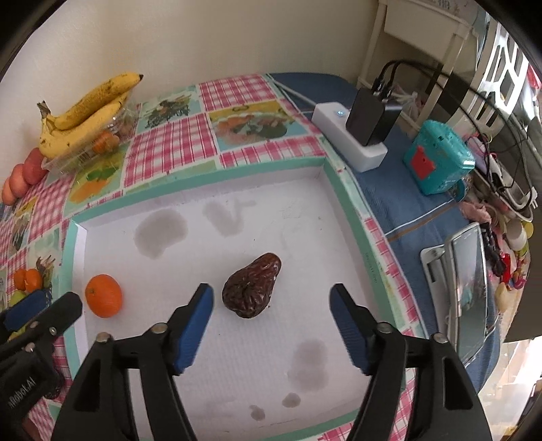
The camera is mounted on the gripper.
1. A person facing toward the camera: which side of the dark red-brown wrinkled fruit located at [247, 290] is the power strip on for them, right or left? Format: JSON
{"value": "left"}
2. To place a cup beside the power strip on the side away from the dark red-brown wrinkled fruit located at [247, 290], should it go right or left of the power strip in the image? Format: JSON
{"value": "right"}
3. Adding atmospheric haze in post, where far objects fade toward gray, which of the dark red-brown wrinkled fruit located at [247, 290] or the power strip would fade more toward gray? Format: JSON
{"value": "the power strip"}
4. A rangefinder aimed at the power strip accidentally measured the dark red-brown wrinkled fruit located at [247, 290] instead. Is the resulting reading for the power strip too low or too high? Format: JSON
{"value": "too low"}
